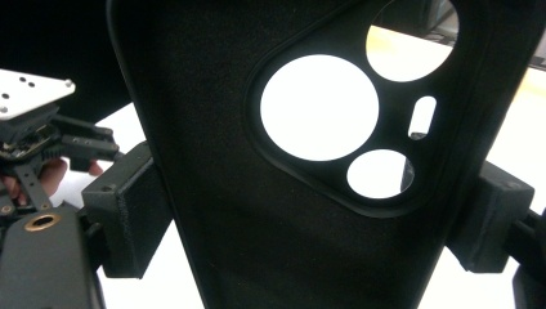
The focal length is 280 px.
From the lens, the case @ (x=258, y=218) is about 8 cm away.
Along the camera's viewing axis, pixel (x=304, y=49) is 6 cm out.
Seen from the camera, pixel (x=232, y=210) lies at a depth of 8 cm.
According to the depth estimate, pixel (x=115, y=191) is 7 cm from the camera.
